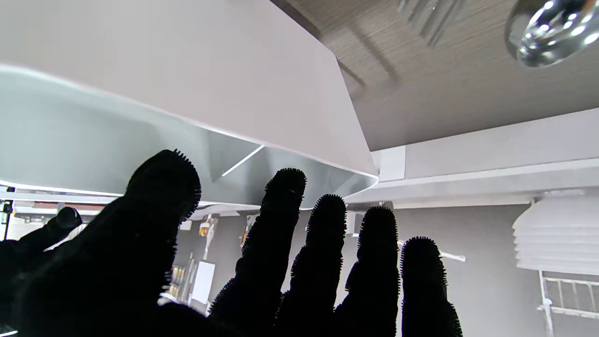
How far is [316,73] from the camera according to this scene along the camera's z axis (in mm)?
133

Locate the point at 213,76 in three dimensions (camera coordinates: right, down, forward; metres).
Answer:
(-0.025, -0.026, 0.074)

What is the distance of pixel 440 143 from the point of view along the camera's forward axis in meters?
0.378

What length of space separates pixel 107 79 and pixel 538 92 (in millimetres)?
339

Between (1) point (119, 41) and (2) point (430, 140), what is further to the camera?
(2) point (430, 140)

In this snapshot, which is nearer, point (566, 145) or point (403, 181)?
point (566, 145)

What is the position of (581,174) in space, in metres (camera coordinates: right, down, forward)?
(0.294, 0.007, 0.270)

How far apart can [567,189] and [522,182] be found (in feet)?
0.122

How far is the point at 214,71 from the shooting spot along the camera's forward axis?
7.6cm

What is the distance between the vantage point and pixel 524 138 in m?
0.313

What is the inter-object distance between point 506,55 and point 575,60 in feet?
0.189

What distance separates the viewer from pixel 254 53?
0.317 ft

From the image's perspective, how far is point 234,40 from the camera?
0.091 metres

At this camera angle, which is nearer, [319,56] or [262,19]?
[262,19]

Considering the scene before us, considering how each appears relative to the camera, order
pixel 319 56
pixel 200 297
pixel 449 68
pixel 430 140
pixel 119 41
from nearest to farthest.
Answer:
pixel 119 41
pixel 319 56
pixel 449 68
pixel 430 140
pixel 200 297

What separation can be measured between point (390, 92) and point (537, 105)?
165 millimetres

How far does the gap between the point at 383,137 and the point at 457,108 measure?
11.1cm

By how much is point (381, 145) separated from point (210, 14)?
1.216ft

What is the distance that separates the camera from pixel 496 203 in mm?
311

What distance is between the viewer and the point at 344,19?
169 mm

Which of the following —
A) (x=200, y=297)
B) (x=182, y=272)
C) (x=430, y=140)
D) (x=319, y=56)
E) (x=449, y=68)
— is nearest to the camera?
(x=319, y=56)

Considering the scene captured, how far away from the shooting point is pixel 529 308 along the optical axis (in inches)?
10.36

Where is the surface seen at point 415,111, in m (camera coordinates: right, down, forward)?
(0.131, -0.065, 0.297)
